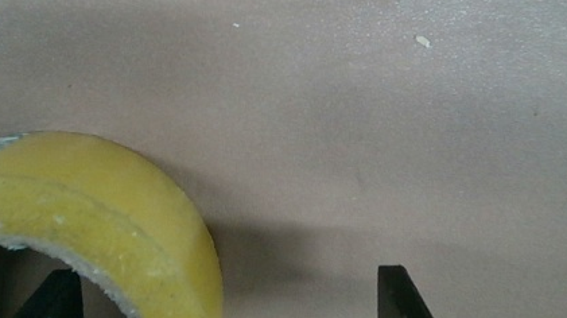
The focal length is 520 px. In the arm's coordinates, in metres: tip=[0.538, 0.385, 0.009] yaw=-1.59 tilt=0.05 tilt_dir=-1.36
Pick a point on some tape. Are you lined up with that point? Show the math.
Tape: pixel (74, 197)
Going straight down, the gripper lands at: (230, 278)
Error right in the image ~ -0.033 m
Error up in the image ~ 0.040 m
Image right, in the arm's axes = (cos(yaw), sin(yaw)) = (cos(-1.59), sin(-1.59)) = (-0.019, -1.000)
Image up, in the arm's axes = (-sin(yaw), cos(yaw)) = (1.000, -0.019)
Move = error right * image right + error up * image up = -0.033 * (-0.019, -1.000) + 0.040 * (1.000, -0.019) = (0.041, 0.032) m
Goal = tip + move = (0.538, 0.385) + (0.041, 0.032) = (0.579, 0.417) m
Distance to move = sqrt(0.041**2 + 0.032**2) = 0.052 m
Lined up (within 0.02 m)? 0.052 >= 0.02, so no
